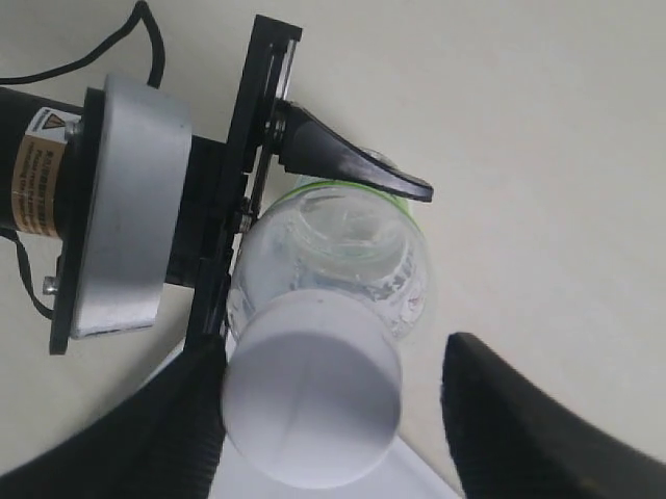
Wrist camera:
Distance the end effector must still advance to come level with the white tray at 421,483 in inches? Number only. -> 5.0
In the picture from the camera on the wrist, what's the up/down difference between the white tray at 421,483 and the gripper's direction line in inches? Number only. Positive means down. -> 6.7
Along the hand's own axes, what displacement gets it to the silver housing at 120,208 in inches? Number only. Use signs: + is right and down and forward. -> -2.1, -1.3, 0.8
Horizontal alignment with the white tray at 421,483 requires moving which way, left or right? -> right
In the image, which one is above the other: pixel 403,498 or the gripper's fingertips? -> the gripper's fingertips
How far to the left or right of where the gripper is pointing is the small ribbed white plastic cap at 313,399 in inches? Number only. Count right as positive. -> -0.2
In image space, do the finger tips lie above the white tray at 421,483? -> yes
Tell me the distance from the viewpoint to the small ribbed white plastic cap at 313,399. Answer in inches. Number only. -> 3.7
